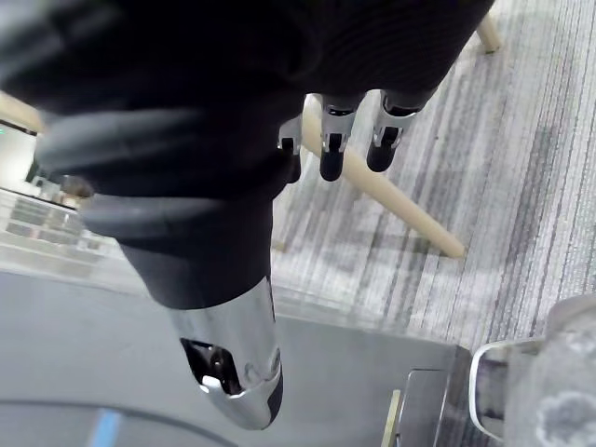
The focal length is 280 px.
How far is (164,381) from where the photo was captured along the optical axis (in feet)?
0.463

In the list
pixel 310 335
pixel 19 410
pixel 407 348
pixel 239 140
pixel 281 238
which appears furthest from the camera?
pixel 281 238

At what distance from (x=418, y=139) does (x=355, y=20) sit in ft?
1.702

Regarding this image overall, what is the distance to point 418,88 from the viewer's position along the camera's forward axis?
8.2 centimetres

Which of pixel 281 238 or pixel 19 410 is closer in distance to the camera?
pixel 19 410

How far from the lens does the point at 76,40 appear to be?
0.110 feet

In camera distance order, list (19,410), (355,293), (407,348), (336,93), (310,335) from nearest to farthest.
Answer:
(336,93)
(19,410)
(310,335)
(407,348)
(355,293)

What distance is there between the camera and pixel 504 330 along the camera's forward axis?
0.329 meters

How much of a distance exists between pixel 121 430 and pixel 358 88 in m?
0.170

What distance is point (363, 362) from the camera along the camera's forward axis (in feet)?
0.802

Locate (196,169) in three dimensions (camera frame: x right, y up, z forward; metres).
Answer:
(-0.015, 0.011, 0.046)

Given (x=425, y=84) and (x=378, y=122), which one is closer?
(x=425, y=84)

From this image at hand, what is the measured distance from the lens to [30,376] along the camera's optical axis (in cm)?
10.9

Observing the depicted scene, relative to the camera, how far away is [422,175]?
1.553 feet

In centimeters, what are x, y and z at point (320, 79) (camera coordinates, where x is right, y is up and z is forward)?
(0.7, 3.5, 6.4)

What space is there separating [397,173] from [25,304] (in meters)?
0.520

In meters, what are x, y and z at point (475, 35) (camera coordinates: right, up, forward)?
(0.314, 0.335, 0.475)

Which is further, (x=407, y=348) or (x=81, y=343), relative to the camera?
(x=407, y=348)

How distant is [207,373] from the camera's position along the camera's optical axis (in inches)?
2.54

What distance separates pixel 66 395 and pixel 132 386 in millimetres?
25

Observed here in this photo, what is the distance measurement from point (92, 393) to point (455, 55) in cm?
18.1

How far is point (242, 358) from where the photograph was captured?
2.56 inches

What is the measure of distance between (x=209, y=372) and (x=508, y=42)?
0.607 meters
